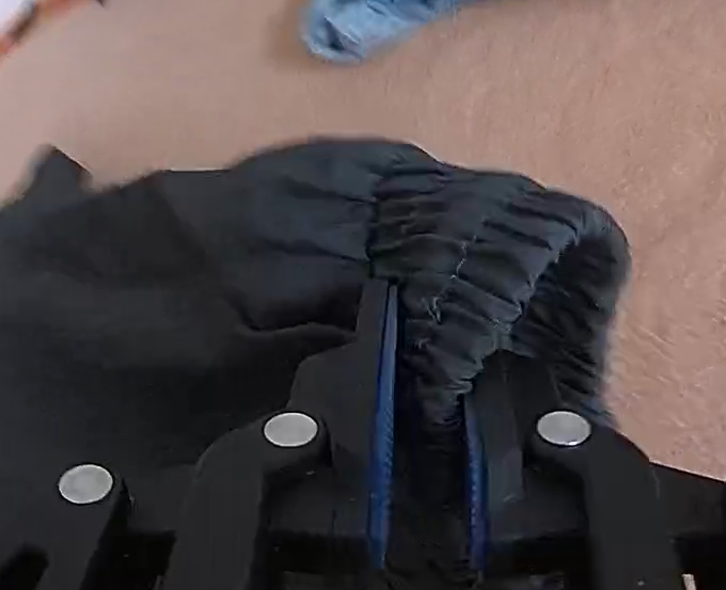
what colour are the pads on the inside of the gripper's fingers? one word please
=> blue
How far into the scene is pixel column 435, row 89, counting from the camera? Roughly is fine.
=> From the lens, pixel column 435, row 89 is about 27cm away.
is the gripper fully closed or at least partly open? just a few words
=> partly open, around some fabric
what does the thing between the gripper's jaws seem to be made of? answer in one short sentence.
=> it seems to be made of dark, gathered fabric.
